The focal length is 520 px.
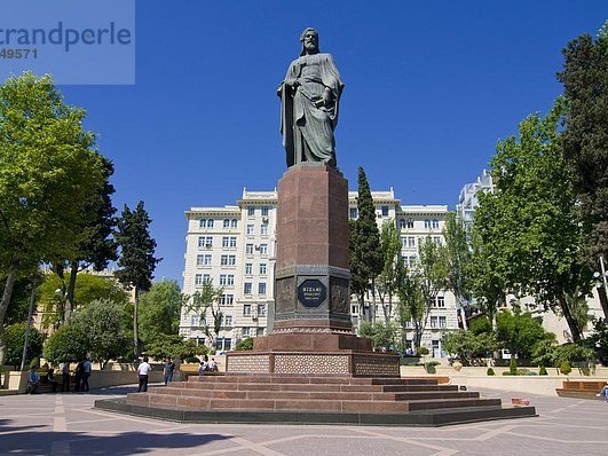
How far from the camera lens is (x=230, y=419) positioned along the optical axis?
10.8m

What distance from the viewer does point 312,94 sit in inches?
651

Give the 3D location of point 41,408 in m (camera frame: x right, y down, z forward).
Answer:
(-7.75, 5.33, 15.50)

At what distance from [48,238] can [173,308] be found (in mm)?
46587

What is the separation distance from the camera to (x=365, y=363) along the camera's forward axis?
13315 mm

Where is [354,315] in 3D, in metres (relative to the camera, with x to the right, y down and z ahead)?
(6.58, 11.43, 68.29)

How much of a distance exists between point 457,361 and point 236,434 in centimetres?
3240

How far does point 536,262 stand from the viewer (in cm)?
3111

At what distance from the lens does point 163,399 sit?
13012 mm

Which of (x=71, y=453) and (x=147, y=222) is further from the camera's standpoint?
(x=147, y=222)

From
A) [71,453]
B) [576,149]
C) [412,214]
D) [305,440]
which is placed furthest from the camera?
[412,214]

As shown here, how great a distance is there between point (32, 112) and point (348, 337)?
745 inches

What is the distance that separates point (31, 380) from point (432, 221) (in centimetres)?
6368

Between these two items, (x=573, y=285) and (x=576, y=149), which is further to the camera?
(x=573, y=285)

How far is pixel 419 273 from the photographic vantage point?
1967 inches

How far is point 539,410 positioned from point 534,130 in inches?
842

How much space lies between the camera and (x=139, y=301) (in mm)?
66008

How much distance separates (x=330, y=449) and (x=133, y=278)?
42.4 metres

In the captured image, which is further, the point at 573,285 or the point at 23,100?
the point at 573,285

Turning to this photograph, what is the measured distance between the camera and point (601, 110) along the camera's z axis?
25.6 metres

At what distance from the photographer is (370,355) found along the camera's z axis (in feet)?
44.1

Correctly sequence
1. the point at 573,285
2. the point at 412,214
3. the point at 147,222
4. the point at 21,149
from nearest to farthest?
the point at 21,149
the point at 573,285
the point at 147,222
the point at 412,214

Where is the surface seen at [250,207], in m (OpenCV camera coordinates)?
(-7.90, -2.95, 76.96)
